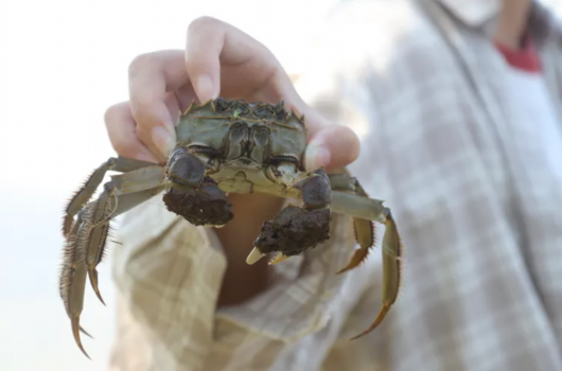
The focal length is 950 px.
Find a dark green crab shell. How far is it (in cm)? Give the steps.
Position in the image: (245, 112)
Opposite edges: (179, 120), (305, 131)
Size in pixels = √((305 - 179)² + (131 - 120)²) = 126 px
True size ≈ 6.3 cm
Depth = focal length · true size / size in pixels = 950 · 6.3 / 126 = 47.5 cm
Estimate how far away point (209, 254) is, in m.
0.554
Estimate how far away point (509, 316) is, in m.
0.704
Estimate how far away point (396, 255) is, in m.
0.496
